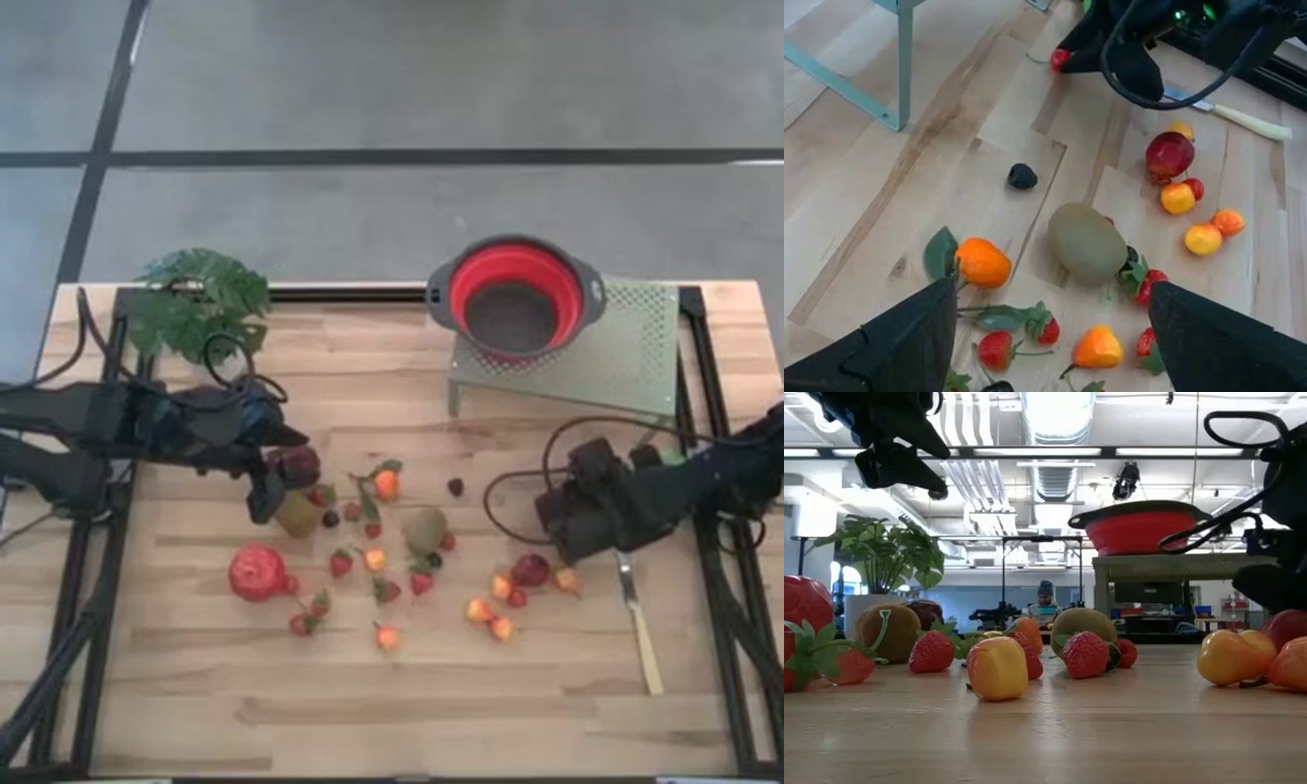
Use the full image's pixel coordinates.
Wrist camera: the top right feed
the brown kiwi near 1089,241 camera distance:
31.9 centimeters.
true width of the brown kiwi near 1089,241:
7.2 centimeters.
